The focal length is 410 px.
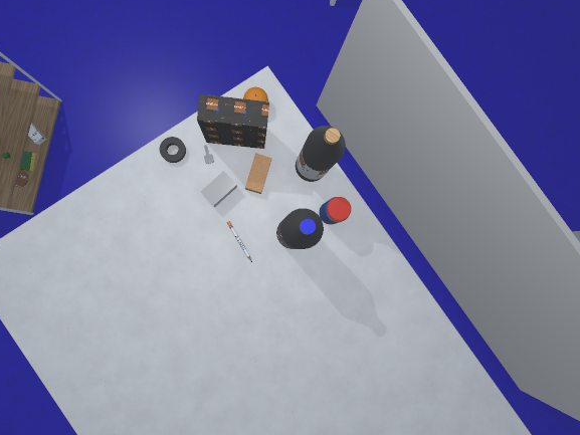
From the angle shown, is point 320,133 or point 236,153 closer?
point 320,133

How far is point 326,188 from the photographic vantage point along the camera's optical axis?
114.0 centimetres

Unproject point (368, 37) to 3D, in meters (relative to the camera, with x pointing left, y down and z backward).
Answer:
(-0.244, -0.562, -1.285)

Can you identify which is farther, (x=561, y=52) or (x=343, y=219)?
(x=561, y=52)

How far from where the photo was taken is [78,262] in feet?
3.495

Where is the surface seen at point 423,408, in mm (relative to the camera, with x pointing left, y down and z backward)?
(-355, 508, -1117)

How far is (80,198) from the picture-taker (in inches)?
42.44

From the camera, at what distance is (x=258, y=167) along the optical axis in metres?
1.100

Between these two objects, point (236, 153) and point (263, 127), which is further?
point (236, 153)

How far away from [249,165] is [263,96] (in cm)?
18.5

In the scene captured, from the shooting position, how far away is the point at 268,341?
109.4 cm

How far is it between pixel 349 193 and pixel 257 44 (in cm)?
126.2

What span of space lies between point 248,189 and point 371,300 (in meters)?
0.447

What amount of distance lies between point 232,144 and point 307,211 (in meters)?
0.351

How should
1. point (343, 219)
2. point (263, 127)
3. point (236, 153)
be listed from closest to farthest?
1. point (263, 127)
2. point (343, 219)
3. point (236, 153)

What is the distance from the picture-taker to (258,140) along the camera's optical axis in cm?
104.6

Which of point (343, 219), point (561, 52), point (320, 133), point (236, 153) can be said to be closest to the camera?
point (320, 133)

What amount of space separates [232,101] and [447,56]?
1.648 metres

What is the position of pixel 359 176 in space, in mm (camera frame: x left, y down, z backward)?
(-344, -205, -2057)

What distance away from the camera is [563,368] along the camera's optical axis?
152.4 cm

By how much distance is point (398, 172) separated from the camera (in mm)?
1709

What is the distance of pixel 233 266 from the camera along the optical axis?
1.100m

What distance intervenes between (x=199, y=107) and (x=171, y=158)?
8.60 inches
